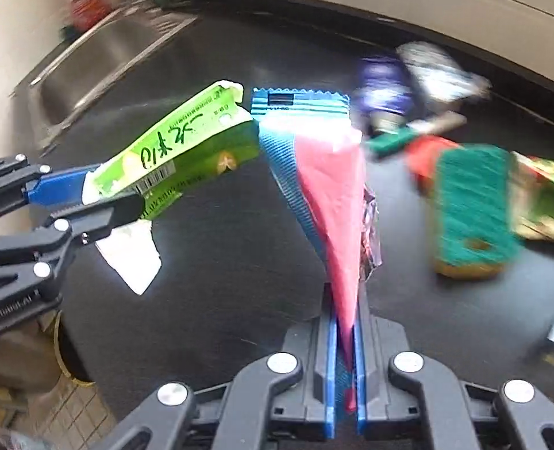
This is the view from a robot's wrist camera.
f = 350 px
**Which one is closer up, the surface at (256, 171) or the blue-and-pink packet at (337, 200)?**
blue-and-pink packet at (337, 200)

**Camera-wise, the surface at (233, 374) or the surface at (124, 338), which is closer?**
surface at (233, 374)

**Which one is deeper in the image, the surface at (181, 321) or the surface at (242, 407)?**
surface at (181, 321)

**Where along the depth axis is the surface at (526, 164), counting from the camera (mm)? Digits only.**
217

